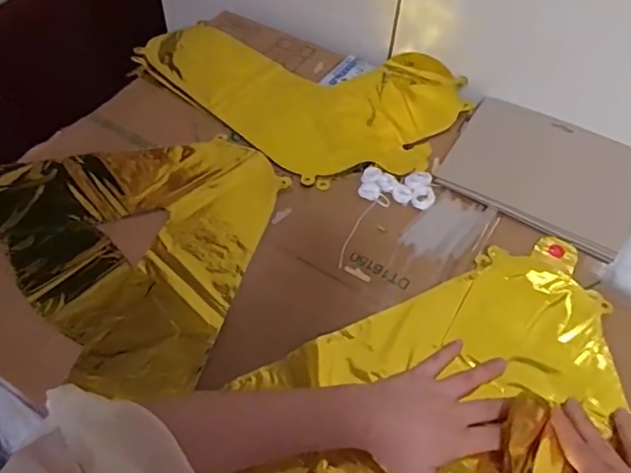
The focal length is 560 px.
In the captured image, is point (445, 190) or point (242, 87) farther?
point (242, 87)

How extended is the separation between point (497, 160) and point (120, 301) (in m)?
0.45

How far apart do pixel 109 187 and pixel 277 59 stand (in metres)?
0.31

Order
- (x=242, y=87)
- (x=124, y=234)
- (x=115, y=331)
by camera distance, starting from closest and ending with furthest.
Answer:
(x=115, y=331) < (x=124, y=234) < (x=242, y=87)

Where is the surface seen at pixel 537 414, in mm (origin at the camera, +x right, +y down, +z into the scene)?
(186, 149, 481)

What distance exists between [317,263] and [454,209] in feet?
0.54

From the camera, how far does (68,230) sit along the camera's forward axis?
1.860 ft

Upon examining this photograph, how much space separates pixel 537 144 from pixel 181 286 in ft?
1.44

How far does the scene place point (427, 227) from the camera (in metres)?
0.59

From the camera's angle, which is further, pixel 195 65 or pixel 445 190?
pixel 195 65

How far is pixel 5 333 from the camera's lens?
0.52 metres

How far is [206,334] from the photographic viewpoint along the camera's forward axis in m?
0.51

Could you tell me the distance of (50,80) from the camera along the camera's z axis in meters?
0.98

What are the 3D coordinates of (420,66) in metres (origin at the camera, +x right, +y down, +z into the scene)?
(0.141, -0.230, 0.763)

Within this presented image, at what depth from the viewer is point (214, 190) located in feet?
2.00

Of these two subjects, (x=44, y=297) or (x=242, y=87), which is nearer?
(x=44, y=297)

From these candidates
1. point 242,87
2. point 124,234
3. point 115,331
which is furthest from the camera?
point 242,87

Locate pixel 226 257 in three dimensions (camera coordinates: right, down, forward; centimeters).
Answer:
(-9.1, 2.2, 56.3)

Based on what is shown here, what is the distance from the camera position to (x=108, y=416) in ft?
1.25

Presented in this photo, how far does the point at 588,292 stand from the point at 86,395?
465mm

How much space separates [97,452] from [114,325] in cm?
16.6

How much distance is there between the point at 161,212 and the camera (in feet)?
1.93

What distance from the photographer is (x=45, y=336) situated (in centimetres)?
53.6
